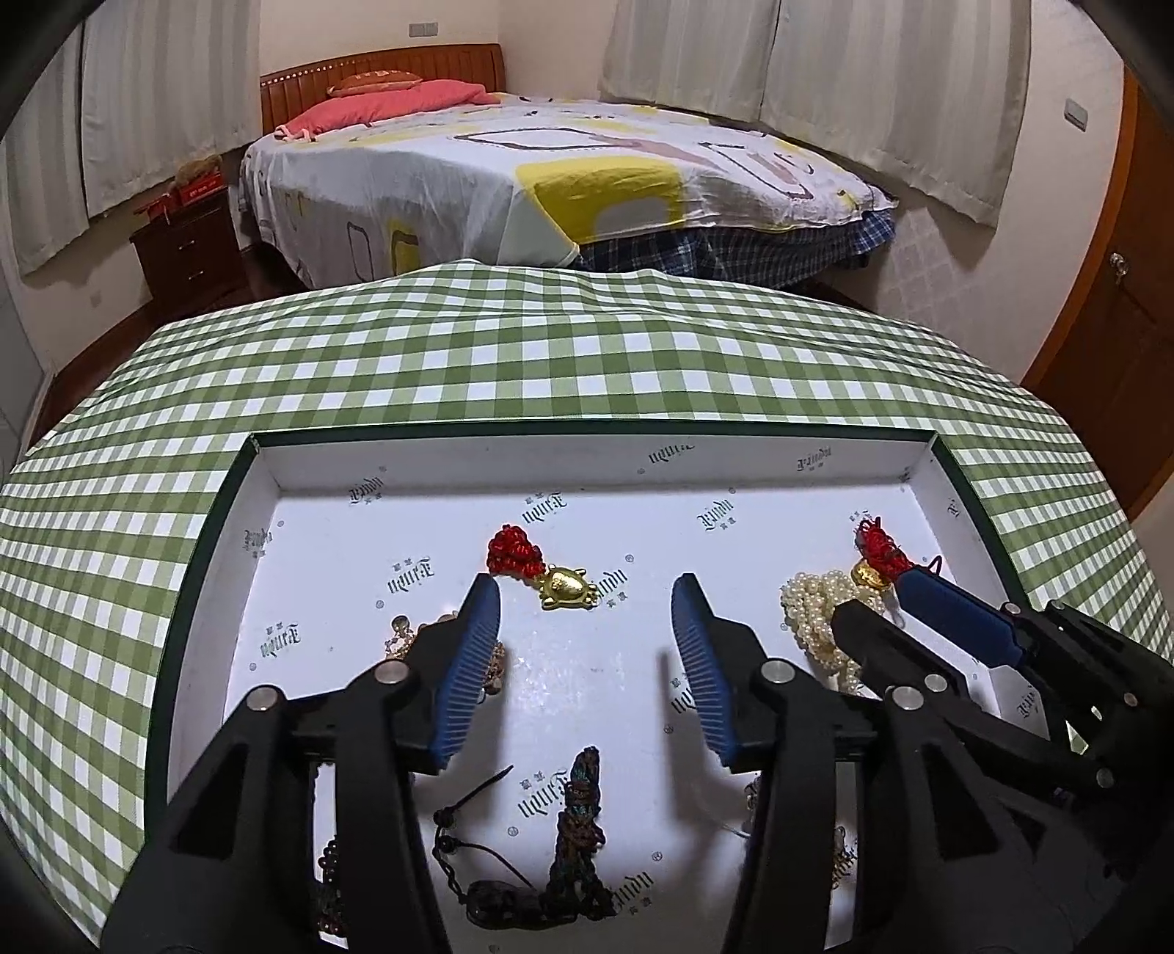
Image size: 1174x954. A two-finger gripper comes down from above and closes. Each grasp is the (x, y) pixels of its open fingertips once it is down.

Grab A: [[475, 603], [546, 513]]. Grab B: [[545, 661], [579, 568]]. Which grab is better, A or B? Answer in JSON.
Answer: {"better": "A", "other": "slips"}

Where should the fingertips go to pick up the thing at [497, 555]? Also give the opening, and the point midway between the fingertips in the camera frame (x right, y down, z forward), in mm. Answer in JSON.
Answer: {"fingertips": [[503, 592], [531, 526]], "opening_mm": 29, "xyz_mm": [-25, 30, 157]}

